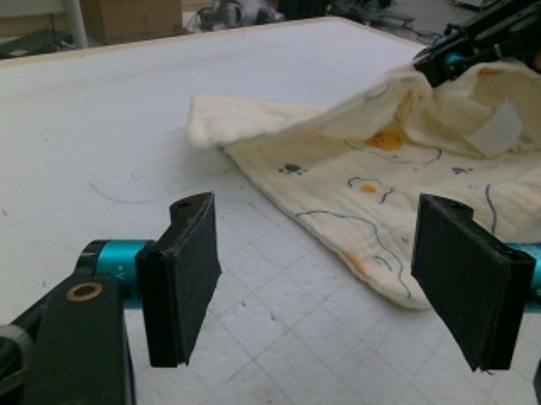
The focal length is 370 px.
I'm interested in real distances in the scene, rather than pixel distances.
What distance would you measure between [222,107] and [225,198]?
0.309ft

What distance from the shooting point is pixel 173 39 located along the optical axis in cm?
42.3

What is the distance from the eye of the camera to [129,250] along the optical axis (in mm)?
78

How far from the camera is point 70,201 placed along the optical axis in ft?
0.660

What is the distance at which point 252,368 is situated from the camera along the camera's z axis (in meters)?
0.141

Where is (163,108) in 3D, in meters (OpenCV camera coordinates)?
(-0.085, -0.074, 0.293)

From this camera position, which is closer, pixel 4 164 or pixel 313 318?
pixel 313 318

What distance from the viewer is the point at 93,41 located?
2.141 metres

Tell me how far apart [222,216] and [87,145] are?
0.111 meters

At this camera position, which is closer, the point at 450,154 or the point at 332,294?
the point at 332,294

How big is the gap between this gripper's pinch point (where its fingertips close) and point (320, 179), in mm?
129

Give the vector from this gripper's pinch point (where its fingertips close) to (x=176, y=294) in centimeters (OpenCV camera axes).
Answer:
(-3.1, 1.0, -4.2)

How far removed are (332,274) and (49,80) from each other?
0.288 metres

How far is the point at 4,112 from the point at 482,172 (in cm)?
34.3

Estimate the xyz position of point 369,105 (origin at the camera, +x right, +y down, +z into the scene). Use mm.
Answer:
(70, -68, 255)

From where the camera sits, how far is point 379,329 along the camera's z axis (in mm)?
158

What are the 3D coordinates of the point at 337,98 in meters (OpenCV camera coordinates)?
(0.063, -0.097, 0.341)

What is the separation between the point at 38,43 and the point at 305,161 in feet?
7.350

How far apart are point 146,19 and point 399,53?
214.6cm

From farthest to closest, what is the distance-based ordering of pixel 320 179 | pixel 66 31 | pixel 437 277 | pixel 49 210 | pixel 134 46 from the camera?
pixel 66 31
pixel 134 46
pixel 320 179
pixel 49 210
pixel 437 277

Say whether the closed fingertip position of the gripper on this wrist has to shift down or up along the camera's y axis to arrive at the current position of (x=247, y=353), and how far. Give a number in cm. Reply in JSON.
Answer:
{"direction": "down", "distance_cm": 5.2}

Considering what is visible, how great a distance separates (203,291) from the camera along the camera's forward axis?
0.291 ft

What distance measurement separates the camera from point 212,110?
0.895 feet

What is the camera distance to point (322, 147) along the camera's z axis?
26.5 cm

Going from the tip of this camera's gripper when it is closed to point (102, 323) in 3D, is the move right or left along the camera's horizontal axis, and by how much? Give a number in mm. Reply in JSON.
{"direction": "left", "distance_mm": 39}

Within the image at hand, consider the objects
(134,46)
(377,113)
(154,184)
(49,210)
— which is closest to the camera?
(49,210)

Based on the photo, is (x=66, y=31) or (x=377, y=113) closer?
(x=377, y=113)
